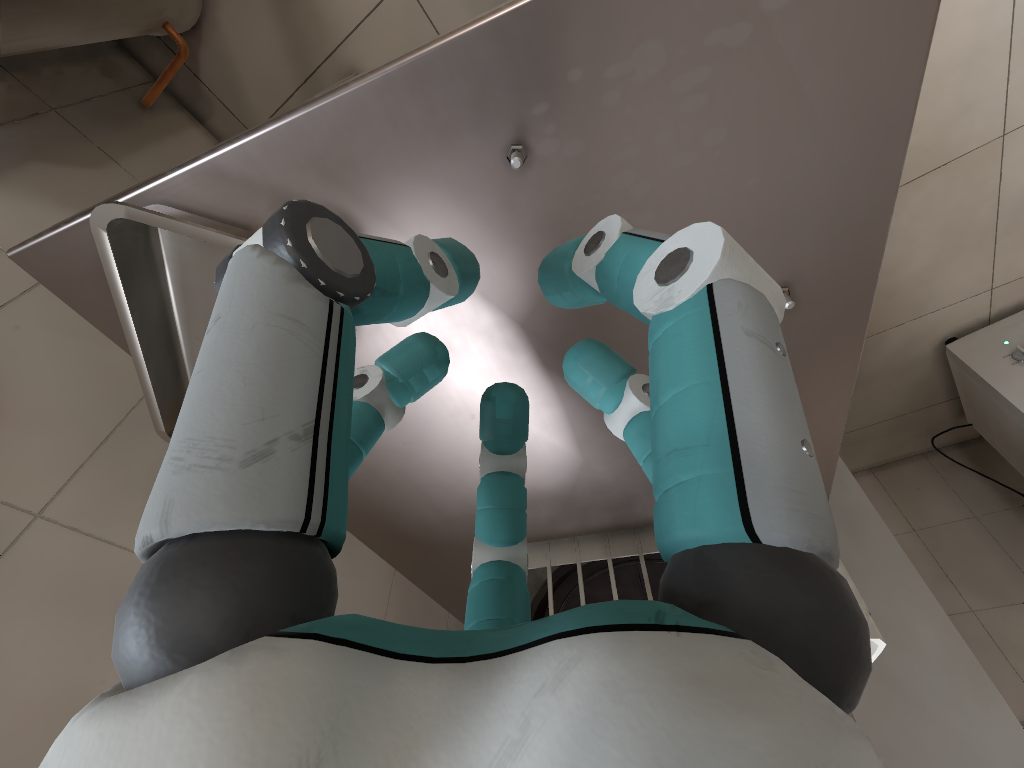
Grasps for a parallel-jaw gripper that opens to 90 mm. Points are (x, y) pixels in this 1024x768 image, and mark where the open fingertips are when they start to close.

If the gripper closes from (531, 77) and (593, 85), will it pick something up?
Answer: No

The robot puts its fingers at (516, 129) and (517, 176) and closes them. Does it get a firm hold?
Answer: Yes

